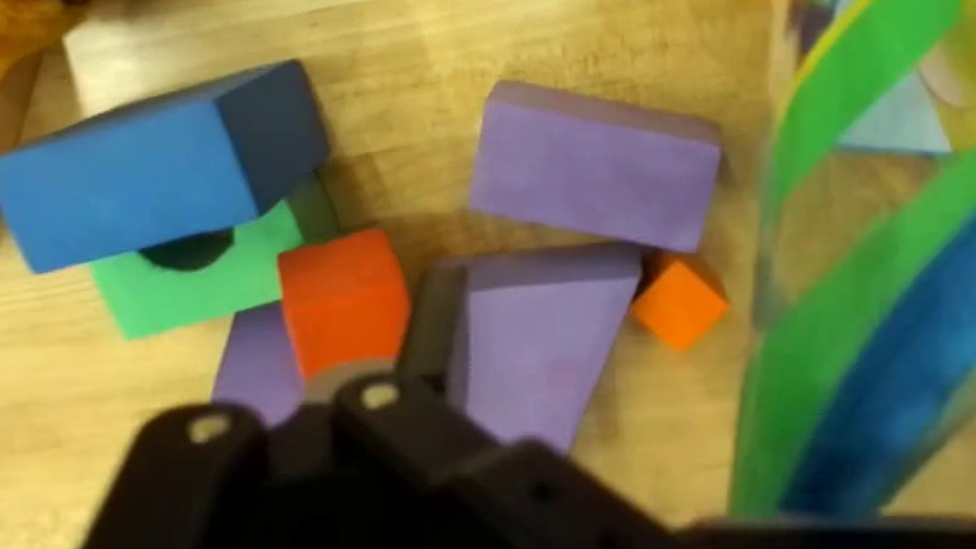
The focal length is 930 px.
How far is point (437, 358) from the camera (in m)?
0.126
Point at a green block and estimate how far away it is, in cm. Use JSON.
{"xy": [155, 296], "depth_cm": 31.2}
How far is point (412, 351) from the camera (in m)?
0.126
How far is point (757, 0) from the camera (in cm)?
30.6
